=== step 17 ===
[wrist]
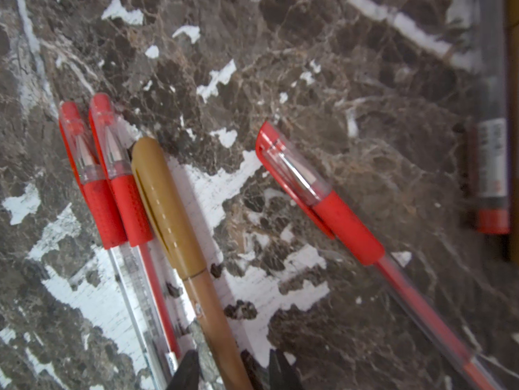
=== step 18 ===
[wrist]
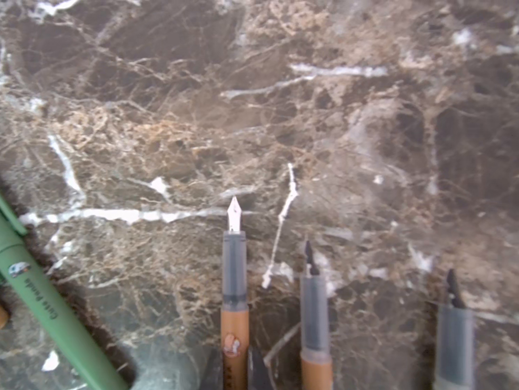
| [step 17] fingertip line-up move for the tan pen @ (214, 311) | 1.2 cm left; 0.6 cm up. |
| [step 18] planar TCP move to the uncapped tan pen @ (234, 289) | 0.4 cm left; 2.0 cm up. |
